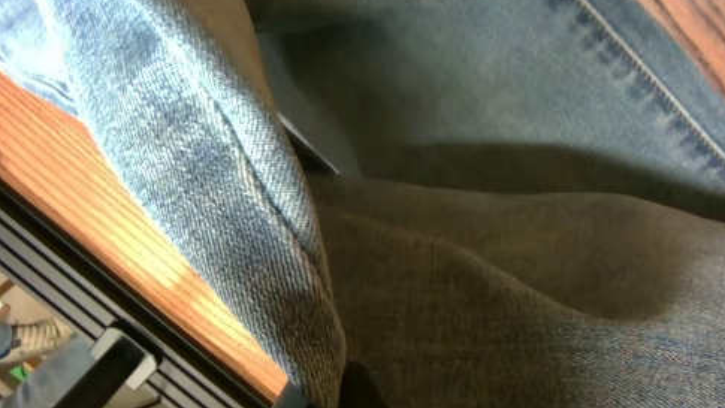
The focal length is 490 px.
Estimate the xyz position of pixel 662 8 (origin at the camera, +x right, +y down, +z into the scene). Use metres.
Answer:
(0.115, -0.075, 0.194)

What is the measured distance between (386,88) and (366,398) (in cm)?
18.0

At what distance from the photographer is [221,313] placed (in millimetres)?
330

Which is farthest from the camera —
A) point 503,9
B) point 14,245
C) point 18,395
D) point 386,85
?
point 18,395

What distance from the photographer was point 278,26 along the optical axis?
22.0cm

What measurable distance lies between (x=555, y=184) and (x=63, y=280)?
32.2cm

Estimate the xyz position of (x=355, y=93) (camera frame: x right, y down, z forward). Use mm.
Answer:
(-4, -54, 237)

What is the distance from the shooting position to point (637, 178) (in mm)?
222

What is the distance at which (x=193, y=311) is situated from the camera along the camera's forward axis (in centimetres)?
33.6

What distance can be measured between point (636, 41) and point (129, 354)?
0.352m

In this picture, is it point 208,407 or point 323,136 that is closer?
point 323,136

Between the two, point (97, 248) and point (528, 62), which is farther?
point (97, 248)

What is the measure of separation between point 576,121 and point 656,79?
0.109ft

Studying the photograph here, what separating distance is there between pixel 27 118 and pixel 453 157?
26.6 cm

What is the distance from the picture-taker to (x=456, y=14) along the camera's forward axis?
211 mm

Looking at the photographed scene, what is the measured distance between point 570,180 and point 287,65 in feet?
0.468

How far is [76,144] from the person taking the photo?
29.5 cm

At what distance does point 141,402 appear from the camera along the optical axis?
0.361 metres

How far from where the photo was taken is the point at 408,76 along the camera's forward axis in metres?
0.228

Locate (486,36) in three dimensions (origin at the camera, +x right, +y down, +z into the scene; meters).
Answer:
(0.053, -0.072, 0.213)

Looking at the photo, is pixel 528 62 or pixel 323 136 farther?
pixel 323 136

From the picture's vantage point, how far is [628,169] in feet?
0.726

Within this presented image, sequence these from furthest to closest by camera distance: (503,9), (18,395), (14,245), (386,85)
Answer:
(18,395) > (14,245) > (386,85) > (503,9)
